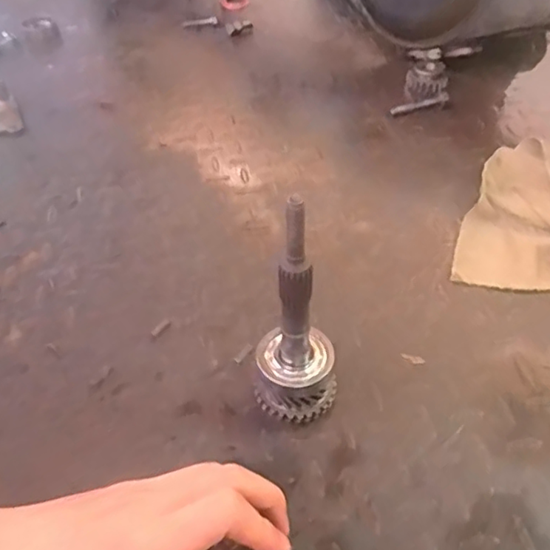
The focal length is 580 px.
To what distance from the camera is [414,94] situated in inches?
28.50

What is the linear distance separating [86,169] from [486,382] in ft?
1.472

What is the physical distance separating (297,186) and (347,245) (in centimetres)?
9.5

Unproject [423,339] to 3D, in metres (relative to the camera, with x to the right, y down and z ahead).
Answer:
(0.115, 0.050, 0.452)

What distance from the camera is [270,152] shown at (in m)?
0.640

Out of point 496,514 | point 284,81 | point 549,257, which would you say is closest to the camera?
point 496,514

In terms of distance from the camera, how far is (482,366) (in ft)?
1.416

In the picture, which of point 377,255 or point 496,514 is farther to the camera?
point 377,255

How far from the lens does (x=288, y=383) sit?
1.230 ft

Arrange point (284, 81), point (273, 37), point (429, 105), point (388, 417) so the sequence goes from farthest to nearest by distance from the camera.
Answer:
1. point (273, 37)
2. point (284, 81)
3. point (429, 105)
4. point (388, 417)

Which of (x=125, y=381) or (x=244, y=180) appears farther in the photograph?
(x=244, y=180)

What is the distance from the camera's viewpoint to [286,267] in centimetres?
32.3

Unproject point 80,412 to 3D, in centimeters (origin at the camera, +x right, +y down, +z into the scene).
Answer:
(-13.6, 9.7, 40.8)

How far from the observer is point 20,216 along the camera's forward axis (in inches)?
22.48

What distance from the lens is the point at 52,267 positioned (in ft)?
1.705

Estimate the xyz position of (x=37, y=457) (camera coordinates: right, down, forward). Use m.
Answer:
(-0.156, 0.120, 0.383)

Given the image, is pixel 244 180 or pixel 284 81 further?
pixel 284 81

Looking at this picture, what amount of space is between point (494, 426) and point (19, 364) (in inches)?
13.68

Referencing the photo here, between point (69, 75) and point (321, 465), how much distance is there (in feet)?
2.084

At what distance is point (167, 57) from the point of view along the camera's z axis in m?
0.839

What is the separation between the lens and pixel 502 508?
1.167 feet

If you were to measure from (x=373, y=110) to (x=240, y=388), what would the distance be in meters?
0.428

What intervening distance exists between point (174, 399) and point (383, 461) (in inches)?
5.96
